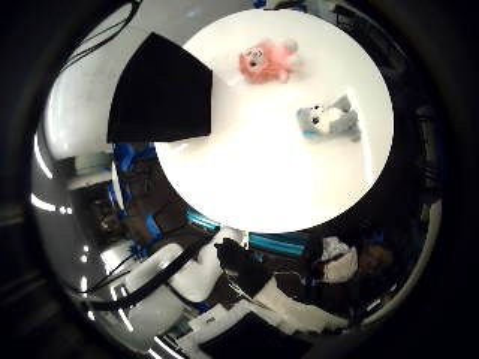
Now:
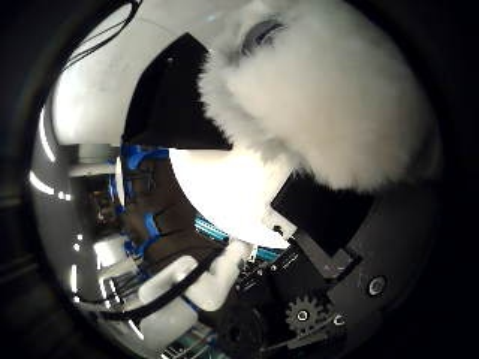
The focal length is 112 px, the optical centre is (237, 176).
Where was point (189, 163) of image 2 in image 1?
[174, 155]
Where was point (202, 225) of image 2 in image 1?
[194, 216]
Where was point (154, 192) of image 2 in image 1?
[152, 192]
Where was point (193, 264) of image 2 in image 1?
[178, 251]
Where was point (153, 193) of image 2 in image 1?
[151, 193]
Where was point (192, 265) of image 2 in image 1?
[177, 253]
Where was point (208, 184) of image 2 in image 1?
[193, 173]
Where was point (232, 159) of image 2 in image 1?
[212, 144]
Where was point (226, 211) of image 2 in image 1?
[212, 198]
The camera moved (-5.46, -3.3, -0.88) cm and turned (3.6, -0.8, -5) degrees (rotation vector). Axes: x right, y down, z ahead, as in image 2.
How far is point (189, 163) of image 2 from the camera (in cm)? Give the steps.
Same point in image 1: (174, 155)
Lens distortion: too large to triangulate
Depth ≈ 49.4 cm
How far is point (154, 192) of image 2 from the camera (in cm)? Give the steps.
Same point in image 1: (152, 192)
Lens distortion: too large to triangulate
Depth ≈ 220.5 cm
